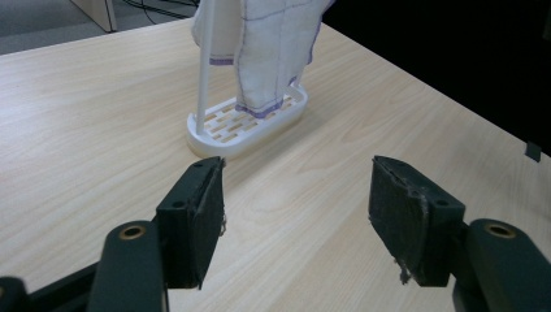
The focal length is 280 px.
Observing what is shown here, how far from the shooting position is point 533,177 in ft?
1.314

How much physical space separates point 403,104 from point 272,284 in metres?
0.357

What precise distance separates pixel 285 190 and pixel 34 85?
0.296 meters

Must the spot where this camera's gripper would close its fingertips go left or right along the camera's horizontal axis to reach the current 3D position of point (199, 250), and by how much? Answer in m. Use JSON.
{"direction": "left", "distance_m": 0.029}

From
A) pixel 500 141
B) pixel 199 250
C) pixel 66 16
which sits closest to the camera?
pixel 199 250

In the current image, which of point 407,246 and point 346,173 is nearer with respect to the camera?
point 407,246

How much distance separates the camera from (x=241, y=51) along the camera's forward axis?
21.1 centimetres

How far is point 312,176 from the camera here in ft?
1.015

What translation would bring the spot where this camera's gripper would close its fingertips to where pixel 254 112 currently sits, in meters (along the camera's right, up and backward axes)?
(-0.029, 0.047, -0.142)

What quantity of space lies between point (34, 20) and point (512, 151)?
192.7 centimetres

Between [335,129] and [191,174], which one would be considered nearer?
[191,174]

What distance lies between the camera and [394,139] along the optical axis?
0.385m

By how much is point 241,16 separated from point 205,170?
0.535 ft

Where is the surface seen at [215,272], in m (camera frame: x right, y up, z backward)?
(-0.048, -0.092, -0.222)

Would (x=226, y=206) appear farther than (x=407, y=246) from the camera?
Yes

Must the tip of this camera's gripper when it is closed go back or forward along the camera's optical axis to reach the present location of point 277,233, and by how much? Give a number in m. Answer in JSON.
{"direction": "forward", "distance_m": 0.142}

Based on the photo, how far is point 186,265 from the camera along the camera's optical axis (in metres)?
0.070

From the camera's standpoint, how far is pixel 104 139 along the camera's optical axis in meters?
0.279

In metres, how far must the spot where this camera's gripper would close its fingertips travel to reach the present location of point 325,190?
0.194

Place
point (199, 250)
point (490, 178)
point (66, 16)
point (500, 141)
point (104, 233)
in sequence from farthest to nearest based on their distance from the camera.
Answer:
1. point (66, 16)
2. point (500, 141)
3. point (490, 178)
4. point (104, 233)
5. point (199, 250)

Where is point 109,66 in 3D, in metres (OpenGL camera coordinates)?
(-0.208, 0.112, -0.352)

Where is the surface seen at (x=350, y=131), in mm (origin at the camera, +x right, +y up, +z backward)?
(99, 32, -375)

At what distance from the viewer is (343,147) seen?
35.1 centimetres

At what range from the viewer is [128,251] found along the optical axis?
5.9 cm

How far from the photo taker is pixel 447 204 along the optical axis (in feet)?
0.225

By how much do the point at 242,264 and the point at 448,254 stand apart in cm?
18.7

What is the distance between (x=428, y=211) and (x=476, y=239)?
0.037ft
